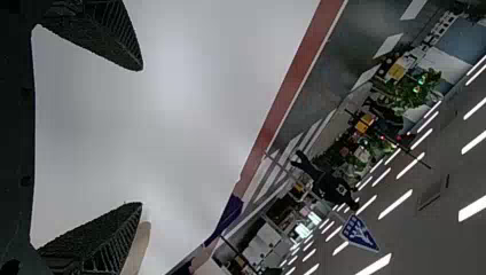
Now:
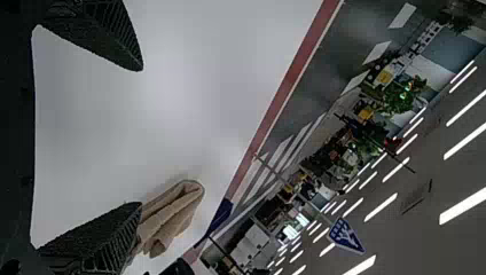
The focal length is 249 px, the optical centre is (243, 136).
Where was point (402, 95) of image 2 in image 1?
[416, 89]
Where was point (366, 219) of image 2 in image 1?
[380, 216]
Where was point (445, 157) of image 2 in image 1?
[463, 151]
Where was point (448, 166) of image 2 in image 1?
[467, 161]
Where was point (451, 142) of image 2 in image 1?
[468, 136]
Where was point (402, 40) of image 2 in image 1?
[415, 32]
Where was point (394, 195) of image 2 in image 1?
[410, 191]
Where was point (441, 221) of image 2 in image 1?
[461, 218]
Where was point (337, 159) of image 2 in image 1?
[349, 156]
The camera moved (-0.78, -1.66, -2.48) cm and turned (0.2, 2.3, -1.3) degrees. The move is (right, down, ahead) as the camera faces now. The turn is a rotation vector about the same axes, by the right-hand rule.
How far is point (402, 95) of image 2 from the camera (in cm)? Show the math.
Match in image 1: (416, 89)
Lens distortion: small
With the camera's turn undone = (416, 89) rotated by (-0.2, -2.3, 1.3) degrees = (402, 95)
Disparity in x = 402 - 402 = 0 px, too small to triangulate
Depth by eye ≈ 760.3 cm
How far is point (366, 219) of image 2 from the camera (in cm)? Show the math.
Match in image 1: (380, 216)
Lens distortion: small
With the camera's turn undone = (380, 216) rotated by (-0.2, -2.3, 1.3) degrees = (366, 218)
Disparity in y = 218 - 219 = -1 px, too small to triangulate
Depth by eye ≈ 673.2 cm
